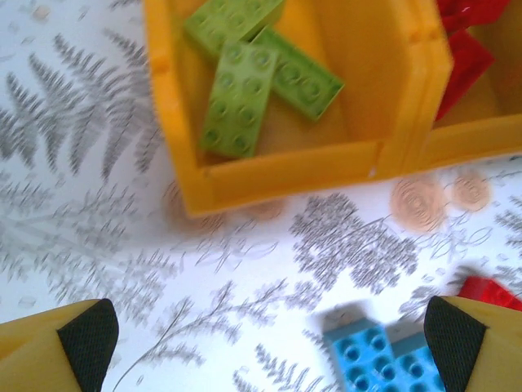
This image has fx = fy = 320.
Which of the red lego at column 479, row 289 or the lime green plastic brick at column 245, row 73 survives longer if the picture is cropped downward from its top? the red lego
In the camera view, does sliding the red lego at column 479, row 289 toward the small lime green lego at column 220, row 20 mean moving it left or right? left
In an image editor, if I drag the gripper horizontally until it overlaps the small red studded plastic brick at column 471, row 59, which direction, right or left, do I drag? right
If I tell you to grab whichever is farther left in the image, which do you take, the small lime green lego at column 220, row 20 or the small red studded plastic brick at column 471, row 59? the small lime green lego
Is a leftward sweep from the image centre the one that risks meeting the orange-yellow bin at column 387, row 46? no
If this photo were cropped to just its left half, would most of the red lego at column 479, row 289 survive the crop? no
